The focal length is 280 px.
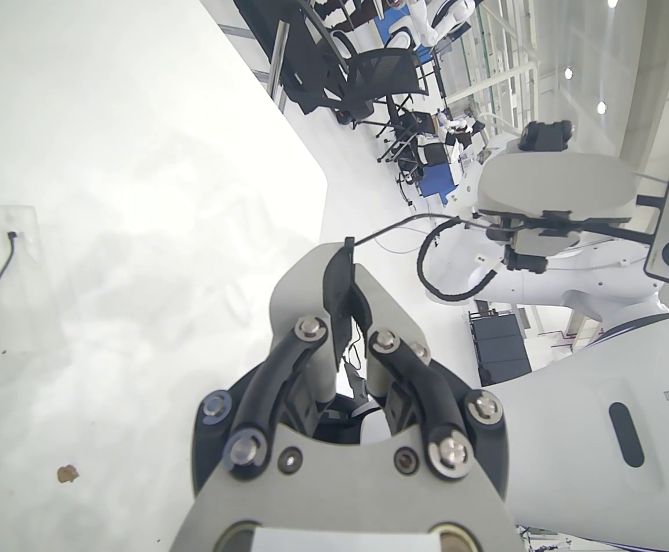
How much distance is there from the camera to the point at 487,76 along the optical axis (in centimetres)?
458.5

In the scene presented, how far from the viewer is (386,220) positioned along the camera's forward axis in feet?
10.295

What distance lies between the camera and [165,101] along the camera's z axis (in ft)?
1.025

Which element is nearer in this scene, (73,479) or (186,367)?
(73,479)

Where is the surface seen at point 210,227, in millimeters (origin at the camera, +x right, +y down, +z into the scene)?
(-149, -59, 337)

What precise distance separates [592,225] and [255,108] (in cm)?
50.9

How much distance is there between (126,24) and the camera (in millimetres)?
282

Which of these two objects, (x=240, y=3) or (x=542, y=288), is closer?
(x=542, y=288)

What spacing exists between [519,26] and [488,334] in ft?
16.625

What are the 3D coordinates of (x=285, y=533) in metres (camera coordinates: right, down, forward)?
(-0.008, 0.044, 0.047)

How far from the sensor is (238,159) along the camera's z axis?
404 mm

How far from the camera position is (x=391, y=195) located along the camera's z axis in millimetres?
3516

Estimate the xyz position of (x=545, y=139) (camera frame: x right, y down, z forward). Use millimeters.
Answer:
(110, -71, 132)

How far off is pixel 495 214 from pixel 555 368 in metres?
0.429

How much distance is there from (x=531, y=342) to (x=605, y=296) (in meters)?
5.675

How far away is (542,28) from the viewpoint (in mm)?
3736

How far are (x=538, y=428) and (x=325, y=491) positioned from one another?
0.457 m

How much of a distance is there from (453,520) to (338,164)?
101.27 inches

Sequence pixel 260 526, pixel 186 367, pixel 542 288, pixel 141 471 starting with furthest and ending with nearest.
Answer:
pixel 542 288, pixel 186 367, pixel 141 471, pixel 260 526

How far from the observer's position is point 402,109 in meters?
3.061

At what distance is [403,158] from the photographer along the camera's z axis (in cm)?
344.6

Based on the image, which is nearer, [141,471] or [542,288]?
[141,471]

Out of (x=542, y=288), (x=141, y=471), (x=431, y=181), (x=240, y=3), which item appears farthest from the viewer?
(x=431, y=181)
